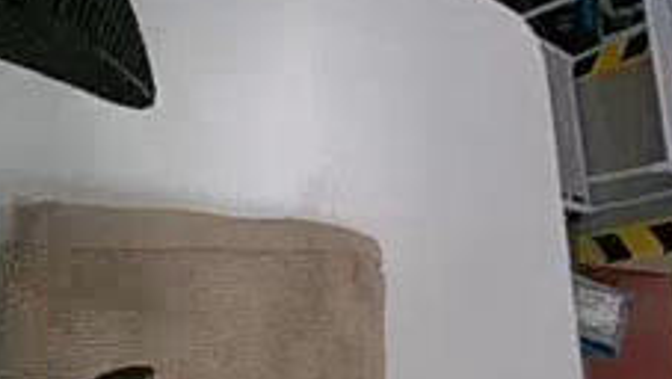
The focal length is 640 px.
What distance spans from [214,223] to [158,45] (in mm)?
77

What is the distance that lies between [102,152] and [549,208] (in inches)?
12.43

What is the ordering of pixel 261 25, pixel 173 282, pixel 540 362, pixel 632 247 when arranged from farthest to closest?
pixel 632 247 → pixel 540 362 → pixel 261 25 → pixel 173 282

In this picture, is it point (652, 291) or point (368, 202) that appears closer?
point (368, 202)

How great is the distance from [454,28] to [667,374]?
2.442 meters

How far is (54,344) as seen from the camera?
0.215 meters

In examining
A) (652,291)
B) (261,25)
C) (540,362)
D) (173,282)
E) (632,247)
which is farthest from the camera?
(652,291)

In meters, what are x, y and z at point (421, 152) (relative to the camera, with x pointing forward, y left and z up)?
(0.370, -0.050, 0.021)

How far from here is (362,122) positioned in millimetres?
343

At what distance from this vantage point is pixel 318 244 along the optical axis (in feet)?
0.957

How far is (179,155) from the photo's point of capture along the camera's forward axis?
0.267 metres

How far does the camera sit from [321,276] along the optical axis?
0.294 meters

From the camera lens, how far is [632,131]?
198.3 cm

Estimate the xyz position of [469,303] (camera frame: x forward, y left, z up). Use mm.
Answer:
(369, -79, -67)

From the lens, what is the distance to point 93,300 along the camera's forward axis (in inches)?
8.95

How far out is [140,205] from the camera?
25.1 cm

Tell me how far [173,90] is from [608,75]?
2.066 m

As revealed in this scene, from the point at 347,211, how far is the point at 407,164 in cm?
5.6

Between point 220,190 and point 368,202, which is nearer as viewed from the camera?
point 220,190

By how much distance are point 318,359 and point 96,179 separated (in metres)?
0.119

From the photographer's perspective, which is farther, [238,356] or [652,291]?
[652,291]

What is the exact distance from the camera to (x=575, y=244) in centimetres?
206.6

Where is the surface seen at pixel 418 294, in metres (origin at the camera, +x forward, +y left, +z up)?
(0.343, -0.045, -0.057)
